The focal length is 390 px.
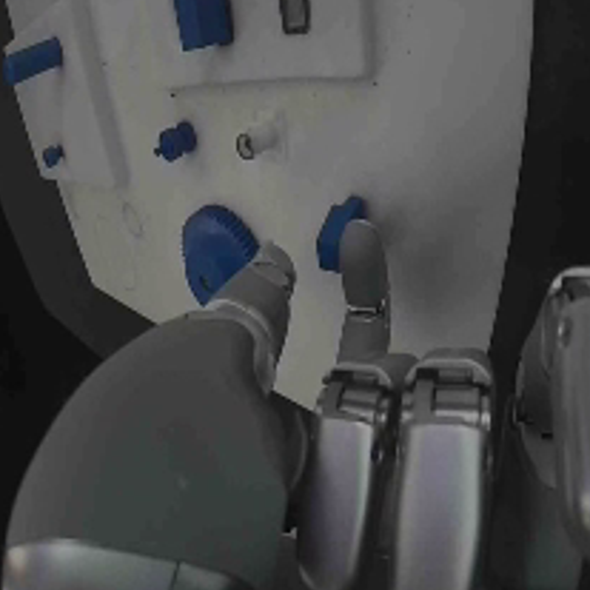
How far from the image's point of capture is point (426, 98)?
0.113m

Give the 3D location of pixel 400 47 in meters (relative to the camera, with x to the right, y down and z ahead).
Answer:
(0.033, -0.063, 0.110)

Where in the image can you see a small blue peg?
[337,226]

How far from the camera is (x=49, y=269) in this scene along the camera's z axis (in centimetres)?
44.5

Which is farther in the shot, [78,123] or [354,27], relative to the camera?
[78,123]

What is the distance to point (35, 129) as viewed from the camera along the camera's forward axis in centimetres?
26.1

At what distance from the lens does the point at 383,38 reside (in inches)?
4.39

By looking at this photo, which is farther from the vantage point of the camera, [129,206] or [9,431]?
[9,431]

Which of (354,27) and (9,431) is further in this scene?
(9,431)

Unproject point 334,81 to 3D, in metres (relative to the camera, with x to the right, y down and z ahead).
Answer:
(0.014, -0.061, 0.128)

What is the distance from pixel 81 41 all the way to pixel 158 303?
0.155 meters

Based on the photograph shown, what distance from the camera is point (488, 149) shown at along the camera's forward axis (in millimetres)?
108

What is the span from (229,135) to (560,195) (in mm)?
133

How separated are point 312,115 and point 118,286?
0.238m

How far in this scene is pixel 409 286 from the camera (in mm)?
148

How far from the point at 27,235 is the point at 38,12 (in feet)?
1.054

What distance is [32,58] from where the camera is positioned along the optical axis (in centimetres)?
18.3

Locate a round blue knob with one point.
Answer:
[215,255]

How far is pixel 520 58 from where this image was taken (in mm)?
90
